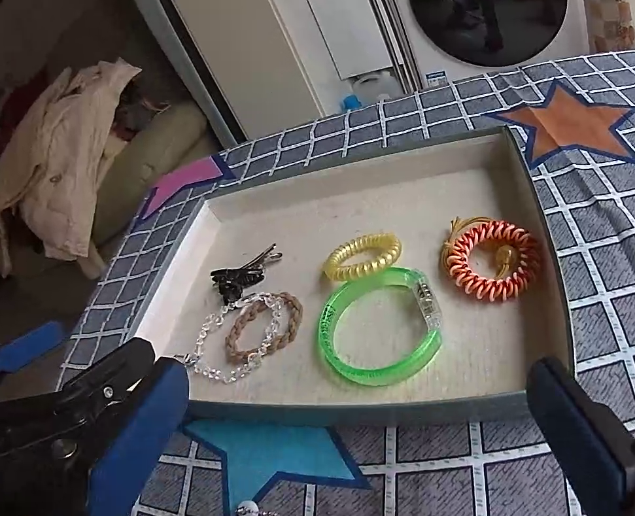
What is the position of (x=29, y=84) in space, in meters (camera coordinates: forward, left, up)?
(1.881, 1.856, 1.056)

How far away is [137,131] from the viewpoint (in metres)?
1.09

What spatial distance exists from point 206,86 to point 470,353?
1127 mm

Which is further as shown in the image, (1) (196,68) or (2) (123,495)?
(1) (196,68)

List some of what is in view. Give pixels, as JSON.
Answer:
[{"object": "green bangle", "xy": [330, 330]}]

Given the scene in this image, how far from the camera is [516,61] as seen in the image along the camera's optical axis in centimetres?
105.8

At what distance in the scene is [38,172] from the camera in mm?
949

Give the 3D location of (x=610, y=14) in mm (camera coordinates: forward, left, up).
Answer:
(865, -931, 795)

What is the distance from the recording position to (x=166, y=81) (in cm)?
116.4

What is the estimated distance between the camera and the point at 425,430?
187 mm

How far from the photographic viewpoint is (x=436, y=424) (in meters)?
0.18

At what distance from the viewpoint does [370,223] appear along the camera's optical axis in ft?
1.01

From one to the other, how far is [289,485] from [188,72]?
1162 mm

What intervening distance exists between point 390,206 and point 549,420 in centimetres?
24.5

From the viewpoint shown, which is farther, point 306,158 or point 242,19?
point 242,19

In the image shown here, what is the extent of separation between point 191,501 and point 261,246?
21.3 centimetres

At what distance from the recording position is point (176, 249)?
350 mm

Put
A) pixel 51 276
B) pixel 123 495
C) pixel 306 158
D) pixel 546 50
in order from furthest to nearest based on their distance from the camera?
pixel 51 276, pixel 546 50, pixel 306 158, pixel 123 495
